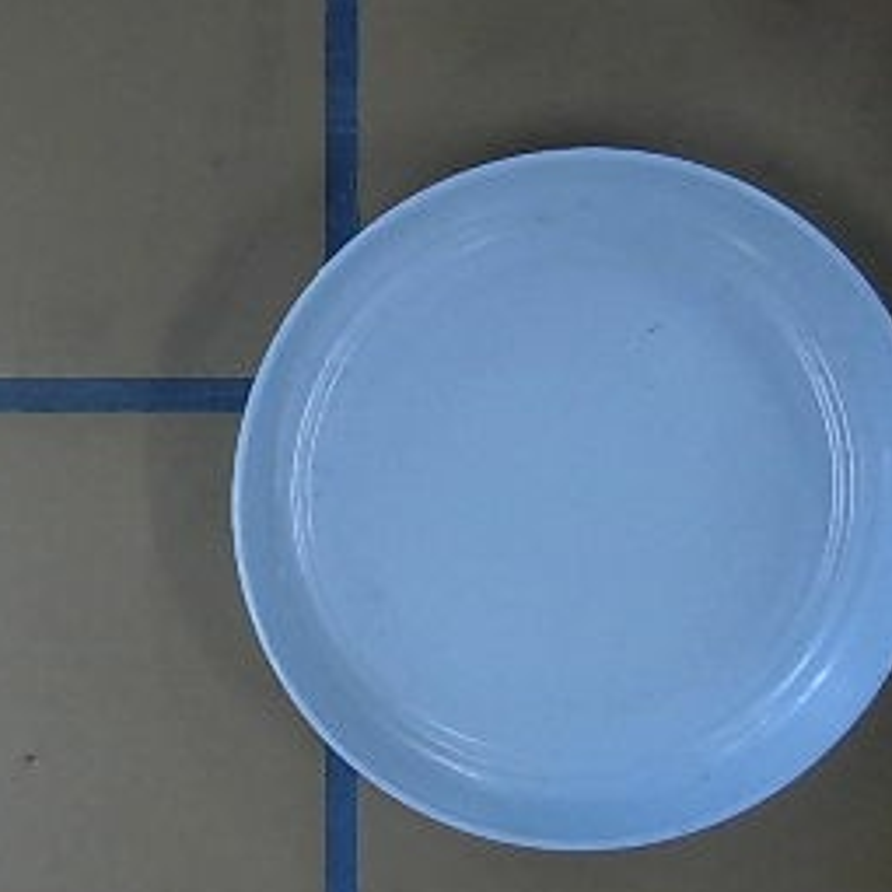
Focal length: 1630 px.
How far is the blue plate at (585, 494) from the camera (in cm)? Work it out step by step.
Physical span ~ 20.5 cm
Edge pixels: (585, 148), (585, 851)
Apparent span = 851 - 148 = 703 px
Distance = focal length * physical span / apparent span = 1630 * 20.5 / 703 = 47.5 cm
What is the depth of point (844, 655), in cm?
48.0
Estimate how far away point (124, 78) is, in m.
0.48
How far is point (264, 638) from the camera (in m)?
0.47
